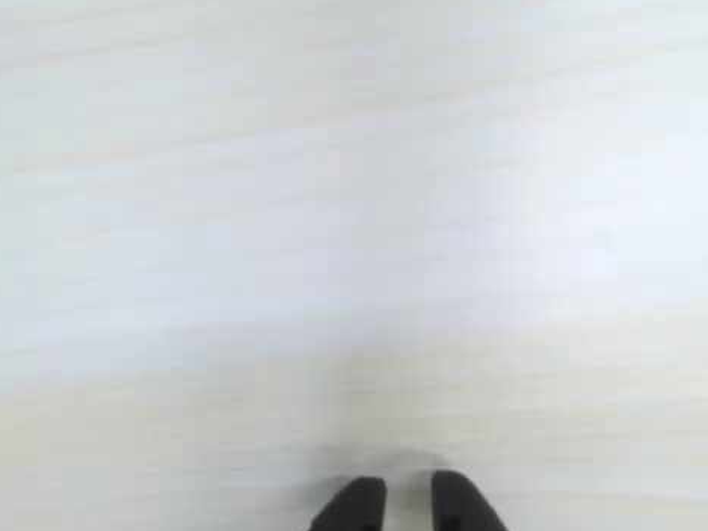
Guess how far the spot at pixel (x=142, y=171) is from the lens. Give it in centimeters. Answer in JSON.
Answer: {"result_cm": 13.8}
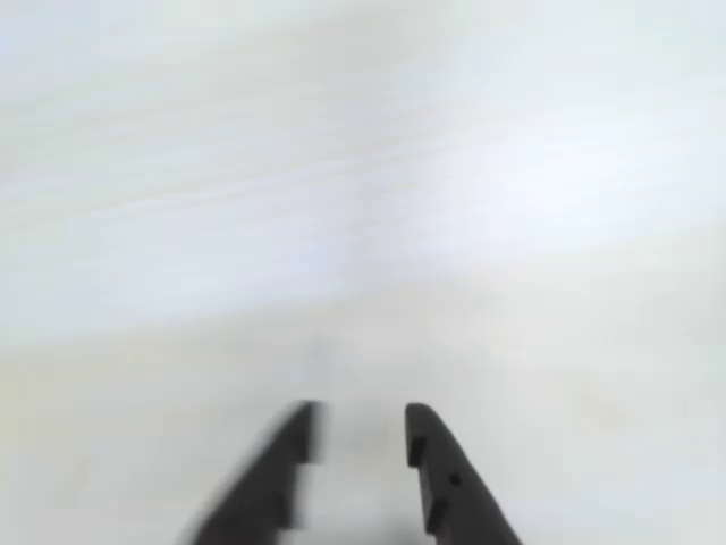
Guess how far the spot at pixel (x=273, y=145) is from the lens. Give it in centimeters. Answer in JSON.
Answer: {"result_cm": 15.5}
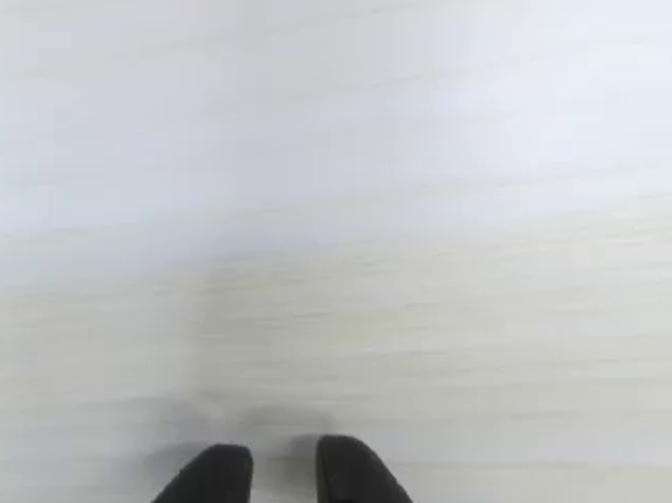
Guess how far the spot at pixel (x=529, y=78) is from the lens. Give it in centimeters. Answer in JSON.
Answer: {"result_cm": 13.3}
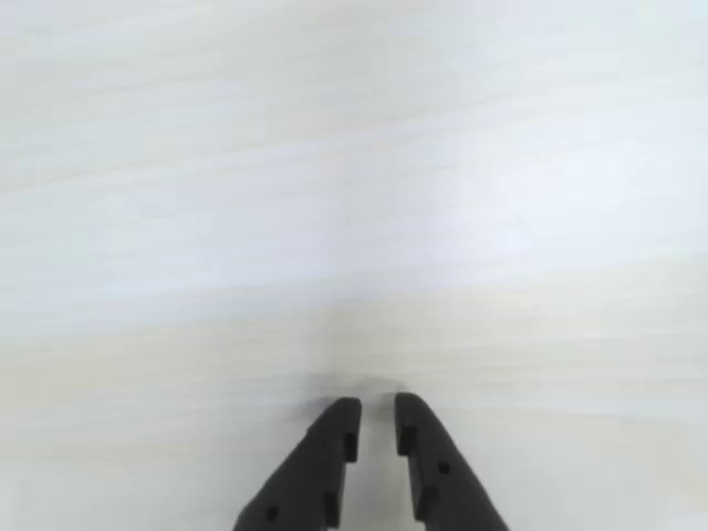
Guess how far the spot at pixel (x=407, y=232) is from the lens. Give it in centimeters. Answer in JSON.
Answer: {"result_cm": 12.8}
